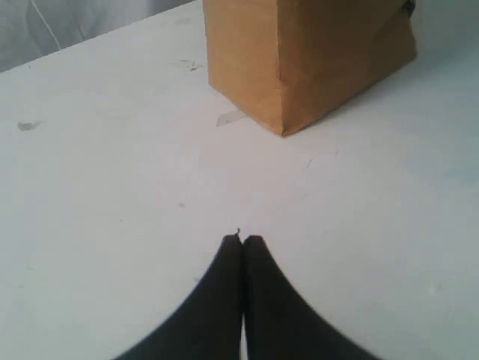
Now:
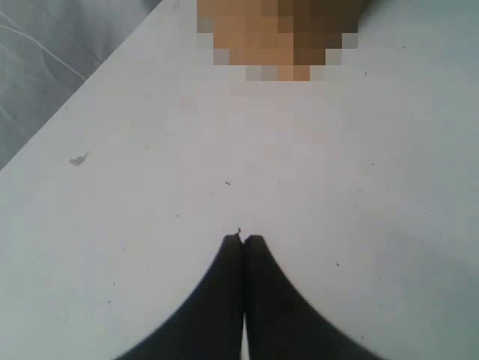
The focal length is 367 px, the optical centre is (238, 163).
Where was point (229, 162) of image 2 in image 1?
[191, 187]
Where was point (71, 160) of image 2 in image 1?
[19, 124]
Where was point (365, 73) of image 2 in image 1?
[339, 155]
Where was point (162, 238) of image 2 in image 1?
[97, 239]
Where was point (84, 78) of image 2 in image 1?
[59, 46]
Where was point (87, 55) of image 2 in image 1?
[73, 25]
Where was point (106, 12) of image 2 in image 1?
out of view
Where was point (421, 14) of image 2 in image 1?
[398, 124]
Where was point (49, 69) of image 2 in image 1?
[28, 22]
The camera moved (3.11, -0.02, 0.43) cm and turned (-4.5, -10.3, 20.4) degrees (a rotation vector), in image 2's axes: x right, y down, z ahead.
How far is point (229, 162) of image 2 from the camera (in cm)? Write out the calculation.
In image 1: (191, 187)
Lens distortion: small
With the camera's turn undone = (191, 187) rotated by (4.5, 10.3, -20.4) degrees = (262, 162)
Disparity in x = 262 − 229 = 33 px
Pixels from centre = 262 − 238 = 24 px
Depth = (focal length × move right − pixels from centre × move ahead) ÷ disparity = (367 × 3.11 − 24 × 0.43) ÷ 33 = (1141.37 − 10.32) ÷ 33 = 1131.05 ÷ 33 = 34.3 cm
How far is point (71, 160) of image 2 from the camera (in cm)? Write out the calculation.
In image 1: (19, 124)
Lens distortion: small
With the camera's turn undone = (19, 124) rotated by (4.5, 10.3, -20.4) degrees = (94, 161)
Disparity in x = 94 − 71 = 23 px
Pixels from centre = 94 − 238 = -144 px
Depth = (focal length × move right − pixels from centre × move ahead) ÷ disparity = (367 × 3.11 − (-144) × 0.43) ÷ 23 = (1141.37 − (-61.92)) ÷ 23 = 1203.29 ÷ 23 = 52.3 cm
